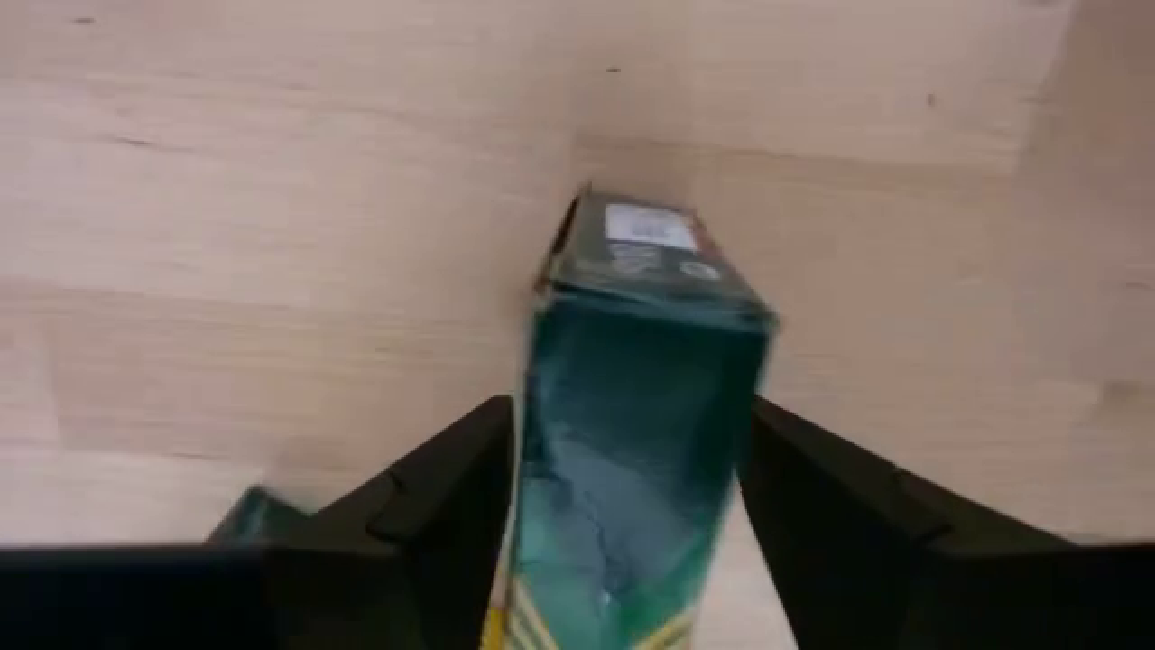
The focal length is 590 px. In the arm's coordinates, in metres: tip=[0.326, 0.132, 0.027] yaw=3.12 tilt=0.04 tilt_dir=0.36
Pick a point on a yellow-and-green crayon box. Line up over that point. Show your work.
Yellow-and-green crayon box: pixel (637, 432)
Where the gripper would land: (631, 419)
Error right in the image ≈ -0.001 m
Error up in the image ≈ 0.019 m (measured in the arm's xy plane; from this camera angle, the point appears below the landing spot)
Image right, in the arm's axes = (cos(yaw), sin(yaw)) = (cos(3.12), sin(3.12)) = (-1.000, 0.022)
Image up, in the arm's axes = (-sin(yaw), cos(yaw)) = (-0.022, -1.000)
Move = error right × image right + error up × image up = -0.001 × (-1.000, 0.022) + 0.019 × (-0.022, -1.000) = (0.001, -0.019) m
Goal = tip + move = (0.326, 0.132) + (0.001, -0.019) = (0.327, 0.113) m
Length of the move = √(0.001² + (-0.019)²) = 0.019 m
Lined up before moving (within 0.02 m)? 0.019 < 0.02, so yes
